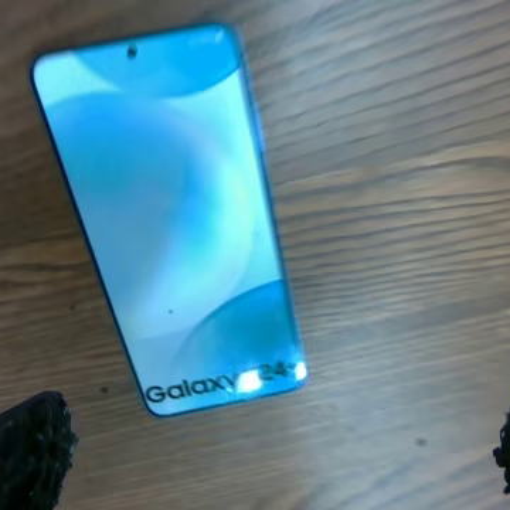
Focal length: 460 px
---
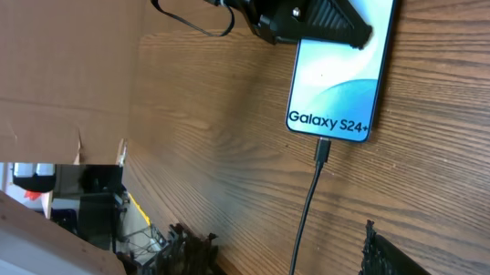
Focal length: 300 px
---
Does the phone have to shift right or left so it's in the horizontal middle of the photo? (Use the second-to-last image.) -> right
